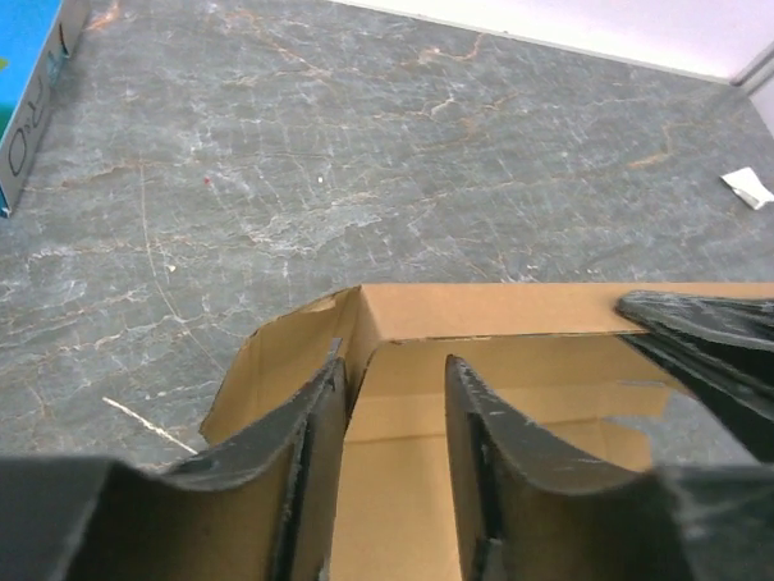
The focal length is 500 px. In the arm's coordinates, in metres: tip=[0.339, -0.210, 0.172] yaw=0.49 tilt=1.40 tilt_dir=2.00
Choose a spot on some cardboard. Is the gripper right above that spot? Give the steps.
Cardboard: at (401, 489)
Where the gripper would land: (394, 373)
Error right in the picture ≈ 0.044 m
Error up in the picture ≈ -0.010 m
Picture right, in the arm's axes = (cos(yaw), sin(yaw)) = (cos(0.49), sin(0.49)) = (0.882, 0.471)
Picture up, in the arm's axes = (-sin(yaw), cos(yaw)) = (-0.471, 0.882)
Move = error right · picture right + error up · picture up = 0.044 · (0.882, 0.471) + (-0.010) · (-0.471, 0.882) = (0.044, 0.012) m
New position = tip + move = (0.339, -0.210) + (0.044, 0.012) = (0.383, -0.198) m
Distance to move = √(0.044² + 0.012²) = 0.046 m
Lined up (within 0.02 m)? 0.046 ≥ 0.02, so no
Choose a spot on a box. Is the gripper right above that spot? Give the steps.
Box: at (28, 32)
Where the gripper would land: (394, 373)
Error right in the picture ≈ -0.190 m
Error up in the picture ≈ 0.226 m
Picture right, in the arm's axes = (cos(yaw), sin(yaw)) = (cos(0.49), sin(0.49)) = (0.882, 0.471)
Picture up, in the arm's axes = (-sin(yaw), cos(yaw)) = (-0.471, 0.882)
Move = error right · picture right + error up · picture up = -0.190 · (0.882, 0.471) + 0.226 · (-0.471, 0.882) = (-0.274, 0.110) m
New position = tip + move = (0.339, -0.210) + (-0.274, 0.110) = (0.065, -0.100) m
Distance to move = √((-0.274)² + 0.110²) = 0.295 m
Lined up (within 0.02 m)? 0.295 ≥ 0.02, so no
